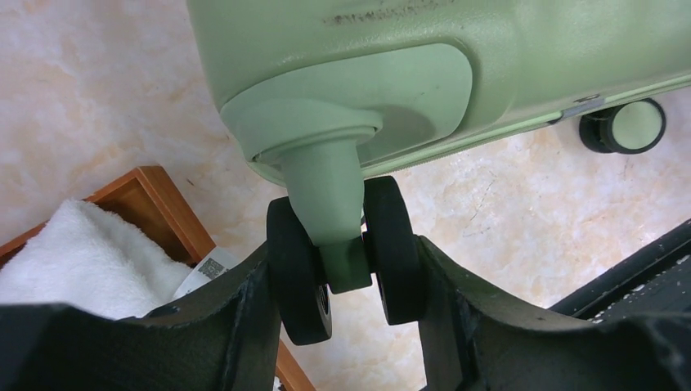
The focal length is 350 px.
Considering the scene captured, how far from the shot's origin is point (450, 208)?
0.370 meters

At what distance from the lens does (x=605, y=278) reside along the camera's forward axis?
15.77 inches

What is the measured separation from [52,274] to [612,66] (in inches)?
13.49

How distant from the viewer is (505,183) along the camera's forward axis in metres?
0.374

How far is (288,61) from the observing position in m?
0.090

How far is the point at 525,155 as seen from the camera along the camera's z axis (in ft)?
1.225

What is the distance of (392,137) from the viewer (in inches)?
4.56

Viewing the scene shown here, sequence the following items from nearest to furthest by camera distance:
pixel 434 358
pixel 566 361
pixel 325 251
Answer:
1. pixel 566 361
2. pixel 434 358
3. pixel 325 251

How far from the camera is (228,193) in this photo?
13.55 inches

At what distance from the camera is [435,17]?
0.092 m

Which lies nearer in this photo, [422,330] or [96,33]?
[422,330]

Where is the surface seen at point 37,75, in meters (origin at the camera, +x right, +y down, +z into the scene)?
(-0.275, -0.107, 0.316)

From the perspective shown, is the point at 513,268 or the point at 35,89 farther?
the point at 513,268

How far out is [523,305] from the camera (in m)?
0.075

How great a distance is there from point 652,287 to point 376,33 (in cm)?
49.4

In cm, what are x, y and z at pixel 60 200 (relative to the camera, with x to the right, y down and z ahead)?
(-26.5, 0.5, 32.8)

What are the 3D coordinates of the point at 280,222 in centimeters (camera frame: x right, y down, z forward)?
(-2.1, 0.9, 11.5)

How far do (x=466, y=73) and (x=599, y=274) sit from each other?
0.412 m

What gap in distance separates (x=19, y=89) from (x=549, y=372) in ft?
1.419

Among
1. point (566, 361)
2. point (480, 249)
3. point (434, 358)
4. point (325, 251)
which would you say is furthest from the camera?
point (480, 249)

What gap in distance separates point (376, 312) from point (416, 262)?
284 millimetres

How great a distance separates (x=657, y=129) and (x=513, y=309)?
38.5 cm
